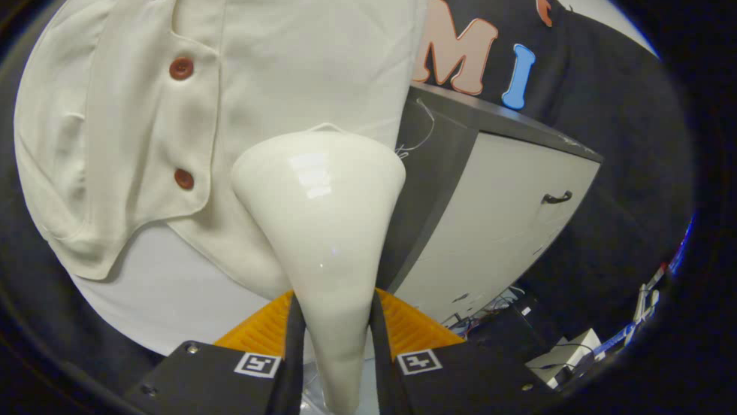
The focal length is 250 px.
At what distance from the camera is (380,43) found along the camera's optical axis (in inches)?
4.92

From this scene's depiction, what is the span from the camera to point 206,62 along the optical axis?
0.312 feet

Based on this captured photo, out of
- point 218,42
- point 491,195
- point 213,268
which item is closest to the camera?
point 218,42

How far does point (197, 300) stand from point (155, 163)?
15.1 centimetres

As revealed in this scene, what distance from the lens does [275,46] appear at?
10.6 centimetres

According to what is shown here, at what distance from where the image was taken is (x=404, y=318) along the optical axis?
11.1 cm

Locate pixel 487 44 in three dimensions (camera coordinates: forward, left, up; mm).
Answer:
(520, -388, 550)

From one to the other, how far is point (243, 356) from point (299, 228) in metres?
0.084

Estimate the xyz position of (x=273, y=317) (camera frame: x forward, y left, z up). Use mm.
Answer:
(106, 46, -65)

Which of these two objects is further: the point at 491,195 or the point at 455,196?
the point at 491,195

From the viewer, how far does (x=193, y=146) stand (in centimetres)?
11.5

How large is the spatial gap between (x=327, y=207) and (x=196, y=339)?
10.28 inches

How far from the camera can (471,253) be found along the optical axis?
29.2 cm

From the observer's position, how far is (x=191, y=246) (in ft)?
0.491

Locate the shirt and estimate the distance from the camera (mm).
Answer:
(275,48), 107 mm

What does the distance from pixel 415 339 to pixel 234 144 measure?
0.154m

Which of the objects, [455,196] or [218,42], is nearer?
[218,42]

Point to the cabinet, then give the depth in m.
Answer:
(501, 213), 0.255 m

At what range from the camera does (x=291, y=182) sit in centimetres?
13.4
